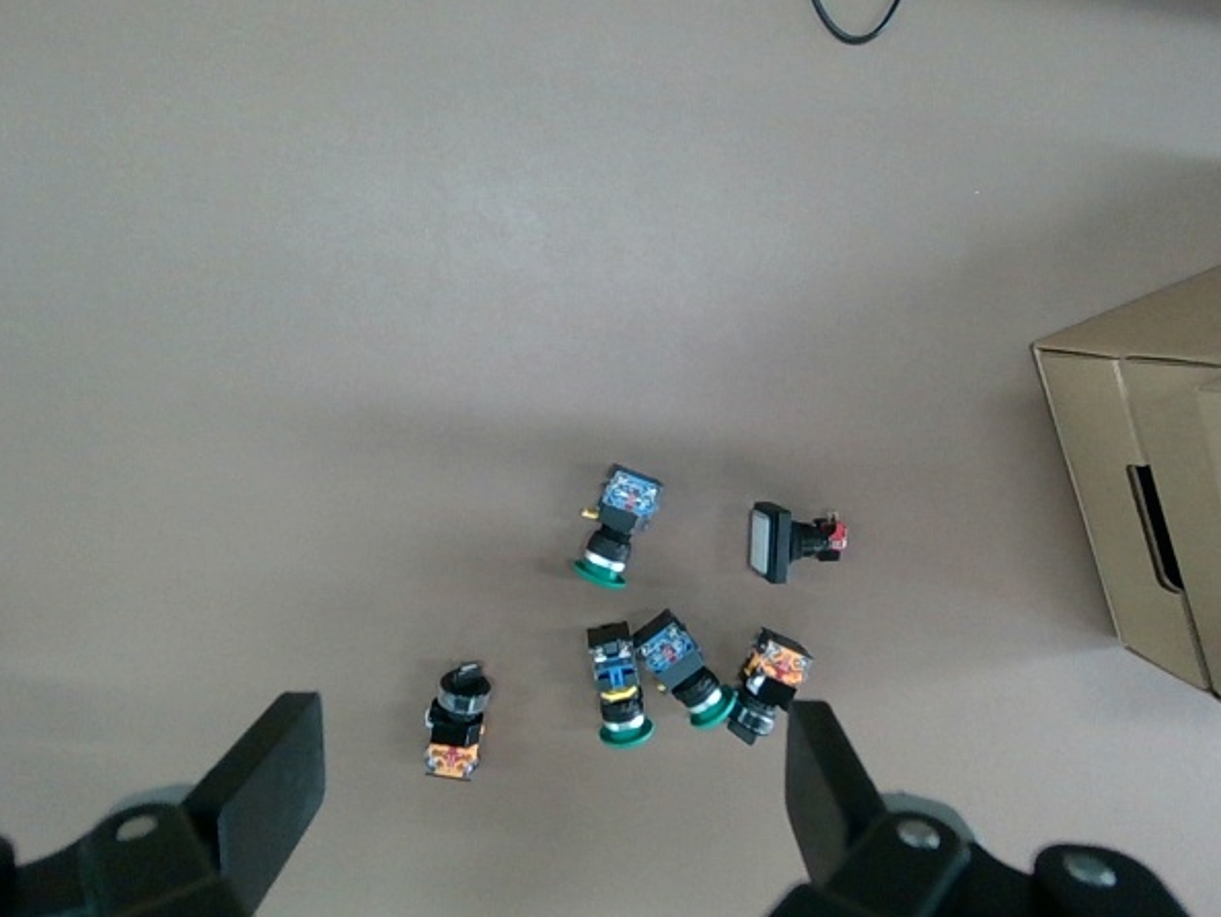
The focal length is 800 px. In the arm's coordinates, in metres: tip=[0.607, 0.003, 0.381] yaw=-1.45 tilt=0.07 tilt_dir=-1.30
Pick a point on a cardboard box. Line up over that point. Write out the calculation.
Cardboard box: pixel (1156, 387)
Where the gripper would land: (557, 455)
Error right in the picture ≈ 0.337 m
Error up in the picture ≈ 0.048 m
Picture right, in the arm's axes = (cos(yaw), sin(yaw)) = (cos(-1.45), sin(-1.45)) = (0.121, -0.993)
Picture up, in the arm's axes = (-sin(yaw), cos(yaw)) = (0.993, 0.121)
Move = error right × picture right + error up × picture up = 0.337 × (0.121, -0.993) + 0.048 × (0.993, 0.121) = (0.088, -0.329) m
New position = tip + move = (0.607, 0.003) + (0.088, -0.329) = (0.695, -0.326) m
Length of the move = √(0.088² + (-0.329)²) = 0.341 m
Lined up already (within 0.02 m)? 0.341 ≥ 0.02, so no
